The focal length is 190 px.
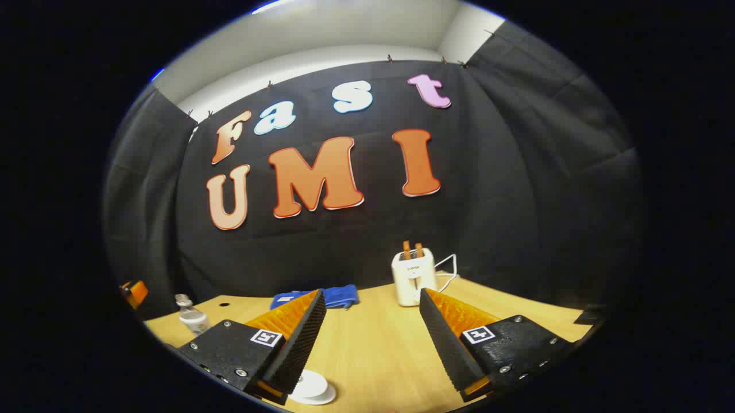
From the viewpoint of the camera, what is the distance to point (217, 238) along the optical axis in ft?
2.16

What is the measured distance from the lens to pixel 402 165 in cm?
69.6

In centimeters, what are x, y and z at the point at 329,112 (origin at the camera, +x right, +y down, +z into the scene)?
(-16.9, -50.6, 69.5)

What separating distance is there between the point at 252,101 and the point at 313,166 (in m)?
0.67

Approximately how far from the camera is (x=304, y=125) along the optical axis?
0.69 meters

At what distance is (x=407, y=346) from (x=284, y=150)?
2.774ft

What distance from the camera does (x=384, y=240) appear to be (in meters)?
0.70

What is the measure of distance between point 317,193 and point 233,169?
1.516ft

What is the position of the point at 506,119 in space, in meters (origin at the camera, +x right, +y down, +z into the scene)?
(0.666, -0.501, 0.567)

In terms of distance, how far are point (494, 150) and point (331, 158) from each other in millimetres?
721

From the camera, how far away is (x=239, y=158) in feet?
2.23

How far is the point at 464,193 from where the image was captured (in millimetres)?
711

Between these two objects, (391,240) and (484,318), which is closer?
(484,318)

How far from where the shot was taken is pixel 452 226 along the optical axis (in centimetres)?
71.4

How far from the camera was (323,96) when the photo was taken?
699 mm

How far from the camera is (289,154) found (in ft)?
2.21

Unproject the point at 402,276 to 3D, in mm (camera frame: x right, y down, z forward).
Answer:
(100, 206, 474)

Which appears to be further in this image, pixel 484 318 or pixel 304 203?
pixel 304 203

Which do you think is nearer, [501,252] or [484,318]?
[484,318]

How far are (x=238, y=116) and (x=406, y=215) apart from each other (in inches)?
42.24

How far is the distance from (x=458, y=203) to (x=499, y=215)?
0.666 feet
